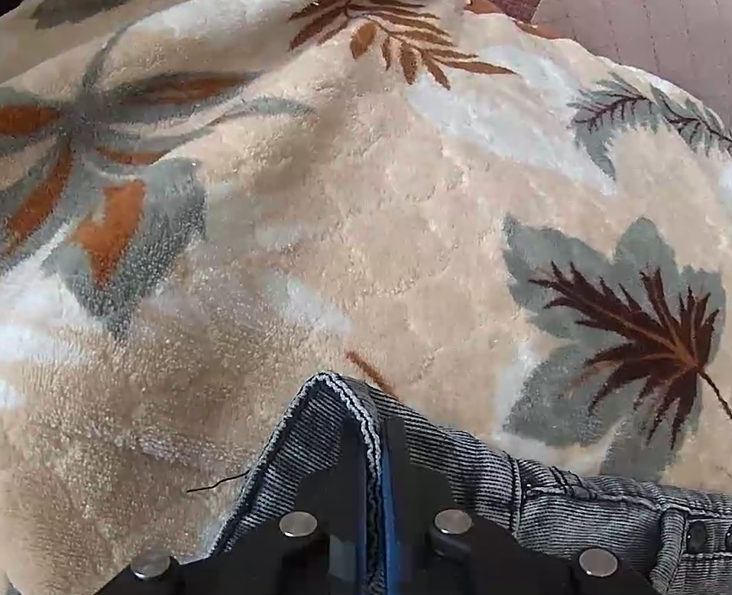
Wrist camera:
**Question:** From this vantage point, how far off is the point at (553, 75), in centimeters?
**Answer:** Around 25.0 cm.

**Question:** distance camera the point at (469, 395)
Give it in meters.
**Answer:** It's about 0.149 m away.

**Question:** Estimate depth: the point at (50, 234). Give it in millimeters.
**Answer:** Roughly 132 mm.

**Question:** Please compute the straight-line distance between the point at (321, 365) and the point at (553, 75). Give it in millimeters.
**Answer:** My estimate is 232 mm.

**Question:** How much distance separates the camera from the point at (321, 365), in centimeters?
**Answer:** I'd estimate 14.0 cm.

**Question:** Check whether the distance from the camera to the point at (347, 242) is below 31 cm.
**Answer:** Yep.

